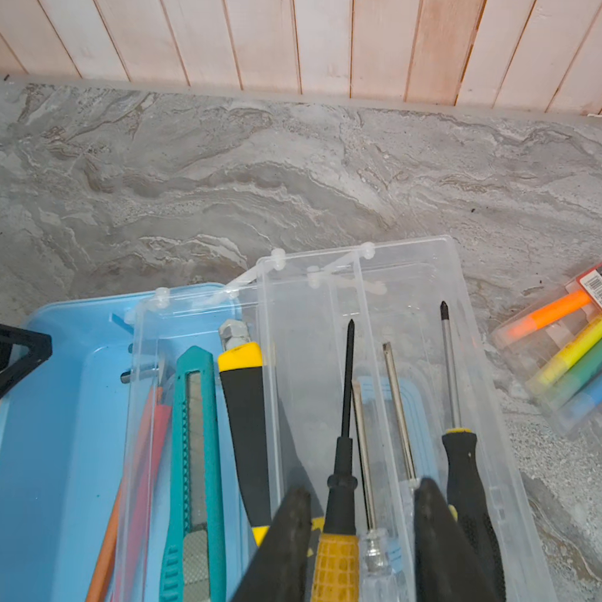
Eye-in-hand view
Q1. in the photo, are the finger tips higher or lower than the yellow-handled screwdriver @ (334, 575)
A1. Higher

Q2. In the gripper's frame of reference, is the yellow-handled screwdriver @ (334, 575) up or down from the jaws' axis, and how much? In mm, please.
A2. down 105

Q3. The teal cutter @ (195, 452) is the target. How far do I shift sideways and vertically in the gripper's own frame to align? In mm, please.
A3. left 94, down 109

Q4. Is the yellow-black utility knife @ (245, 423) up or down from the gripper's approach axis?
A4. down

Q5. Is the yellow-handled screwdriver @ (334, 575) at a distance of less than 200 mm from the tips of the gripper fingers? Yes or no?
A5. Yes

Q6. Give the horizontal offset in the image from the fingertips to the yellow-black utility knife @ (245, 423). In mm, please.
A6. left 64

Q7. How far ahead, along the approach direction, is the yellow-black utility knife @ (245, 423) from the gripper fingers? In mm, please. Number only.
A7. 118

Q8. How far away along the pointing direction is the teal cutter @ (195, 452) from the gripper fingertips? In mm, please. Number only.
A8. 110

